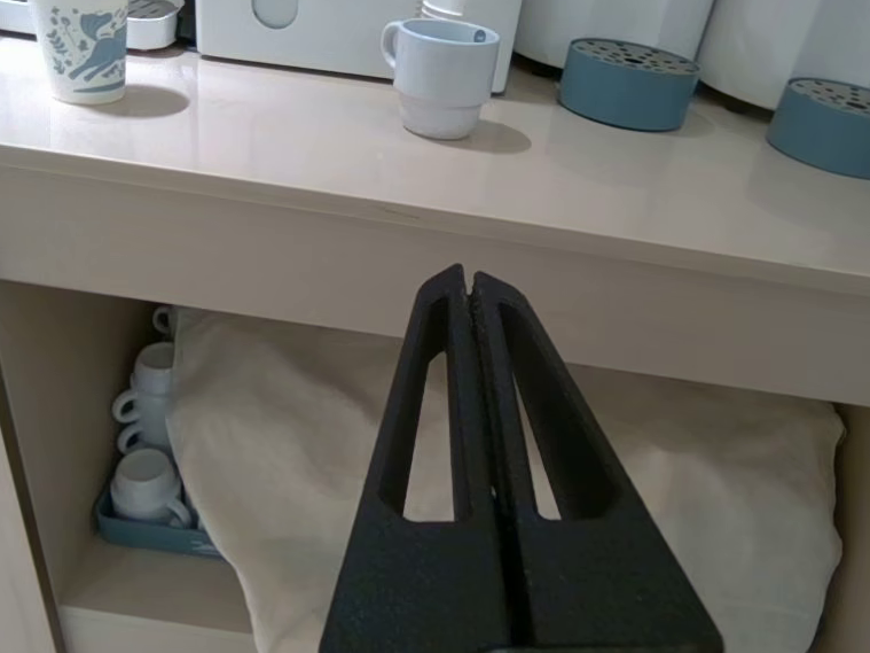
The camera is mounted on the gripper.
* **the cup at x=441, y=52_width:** 2.9 inches.
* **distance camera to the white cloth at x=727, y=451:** 29.5 inches.
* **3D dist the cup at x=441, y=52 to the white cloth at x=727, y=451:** 19.3 inches.
